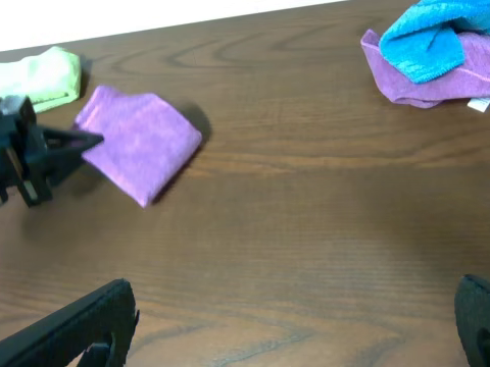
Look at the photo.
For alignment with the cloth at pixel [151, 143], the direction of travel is left.
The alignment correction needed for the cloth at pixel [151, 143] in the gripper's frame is 18 cm to the left and 6 cm down.
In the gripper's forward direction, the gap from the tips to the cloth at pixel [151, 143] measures 33 cm.
